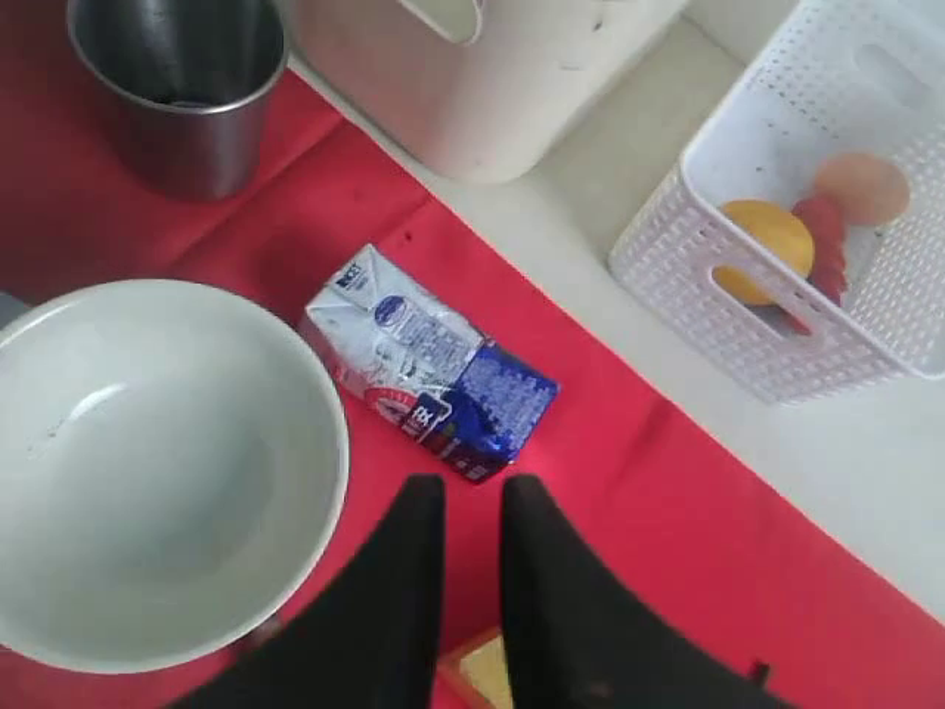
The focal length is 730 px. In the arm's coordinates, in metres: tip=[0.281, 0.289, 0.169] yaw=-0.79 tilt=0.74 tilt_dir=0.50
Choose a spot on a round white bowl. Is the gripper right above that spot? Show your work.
Round white bowl: pixel (148, 473)
Spot straight below the gripper: (347, 565)
Gap right in the picture ≈ -0.078 m
Gap up in the picture ≈ 0.032 m
Picture right, in the arm's axes = (cos(yaw), sin(yaw)) = (cos(-0.79), sin(-0.79)) = (0.704, -0.710)
Picture up, in the arm's axes = (-sin(yaw), cos(yaw)) = (0.710, 0.704)
Move = gap right × picture right + gap up × picture up = -0.078 × (0.704, -0.710) + 0.032 × (0.710, 0.704) = (-0.032, 0.078) m
New position = tip + move = (0.281, 0.289) + (-0.032, 0.078) = (0.249, 0.367) m
Length of the move = √((-0.032)² + 0.078²) = 0.084 m
Lined up (within 0.02 m)? 0.084 ≥ 0.02, so no
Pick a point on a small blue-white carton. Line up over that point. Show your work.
Small blue-white carton: pixel (428, 370)
Spot straight below the gripper: (347, 565)
Gap right in the picture ≈ 0.022 m
Gap up in the picture ≈ 0.072 m
Picture right, in the arm's axes = (cos(yaw), sin(yaw)) = (cos(-0.79), sin(-0.79)) = (0.704, -0.710)
Picture up, in the arm's axes = (-sin(yaw), cos(yaw)) = (0.710, 0.704)
Move = gap right × picture right + gap up × picture up = 0.022 × (0.704, -0.710) + 0.072 × (0.710, 0.704) = (0.067, 0.035) m
New position = tip + move = (0.281, 0.289) + (0.067, 0.035) = (0.348, 0.324) m
Length of the move = √(0.067² + 0.035²) = 0.076 m
Lined up already (within 0.02 m)? 0.076 ≥ 0.02, so no
